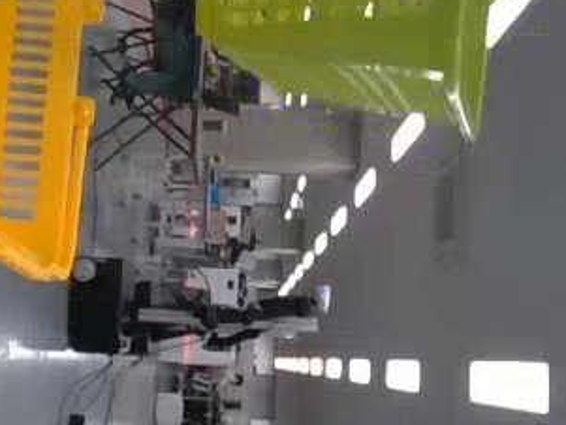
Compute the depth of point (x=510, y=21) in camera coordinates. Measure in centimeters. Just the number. 502.0
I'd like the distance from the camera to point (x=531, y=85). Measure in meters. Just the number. 4.600
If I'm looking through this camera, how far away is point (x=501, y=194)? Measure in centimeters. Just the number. 496.6
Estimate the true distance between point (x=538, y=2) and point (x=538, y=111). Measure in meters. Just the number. 0.660
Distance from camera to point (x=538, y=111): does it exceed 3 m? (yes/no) Yes
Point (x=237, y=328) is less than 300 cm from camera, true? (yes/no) No
